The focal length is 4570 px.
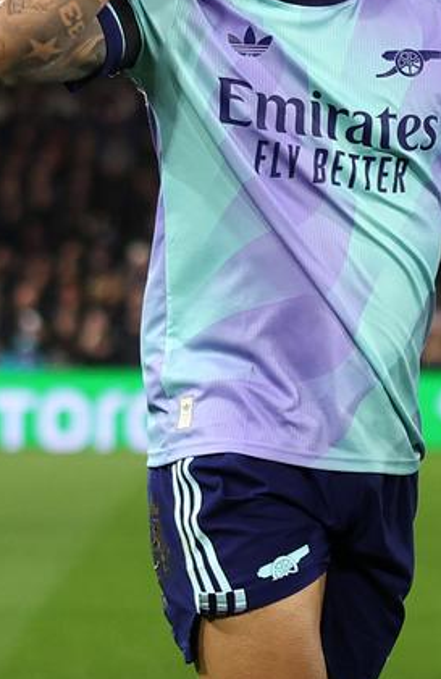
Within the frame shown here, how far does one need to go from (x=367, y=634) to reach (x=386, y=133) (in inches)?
30.0

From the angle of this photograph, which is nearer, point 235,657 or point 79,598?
point 235,657

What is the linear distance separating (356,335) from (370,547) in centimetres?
32

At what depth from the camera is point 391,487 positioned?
6.91 m

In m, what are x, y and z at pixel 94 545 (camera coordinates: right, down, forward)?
(-0.74, 1.21, 26.75)

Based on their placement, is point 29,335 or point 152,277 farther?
point 29,335

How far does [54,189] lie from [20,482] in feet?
63.5

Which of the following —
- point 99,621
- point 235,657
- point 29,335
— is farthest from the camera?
point 29,335

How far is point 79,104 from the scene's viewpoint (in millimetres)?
57859

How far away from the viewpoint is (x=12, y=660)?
1816cm

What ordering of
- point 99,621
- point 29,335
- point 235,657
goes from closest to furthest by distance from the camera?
point 235,657, point 99,621, point 29,335

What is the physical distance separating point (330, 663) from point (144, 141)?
50073 millimetres

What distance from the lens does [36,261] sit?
50.5 metres

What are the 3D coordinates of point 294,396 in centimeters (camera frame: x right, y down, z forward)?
(11, 8, 673)

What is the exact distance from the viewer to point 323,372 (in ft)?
22.2

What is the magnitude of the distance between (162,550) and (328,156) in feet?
2.11

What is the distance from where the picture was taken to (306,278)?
6766mm

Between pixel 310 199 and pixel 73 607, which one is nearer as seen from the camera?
pixel 310 199

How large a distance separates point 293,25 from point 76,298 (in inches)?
1664

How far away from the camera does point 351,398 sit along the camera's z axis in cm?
680

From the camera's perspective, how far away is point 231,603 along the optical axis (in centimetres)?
657

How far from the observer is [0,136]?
5730cm

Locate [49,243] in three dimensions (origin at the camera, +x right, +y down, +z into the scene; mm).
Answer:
(-1987, -1115, 53150)
